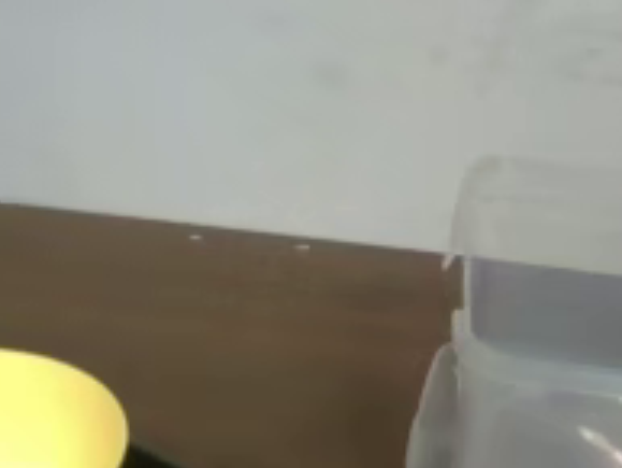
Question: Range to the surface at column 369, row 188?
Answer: 0.62 meters

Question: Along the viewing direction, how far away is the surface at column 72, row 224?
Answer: 0.64 meters

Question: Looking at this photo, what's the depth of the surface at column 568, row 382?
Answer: 0.29 meters

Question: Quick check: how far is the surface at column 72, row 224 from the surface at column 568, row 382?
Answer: 0.42 meters

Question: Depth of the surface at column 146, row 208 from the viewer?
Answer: 0.65 meters

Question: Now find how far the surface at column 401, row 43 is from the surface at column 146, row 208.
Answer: 0.18 meters

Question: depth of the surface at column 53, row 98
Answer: 0.64 meters

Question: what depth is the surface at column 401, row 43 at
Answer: 0.59 meters

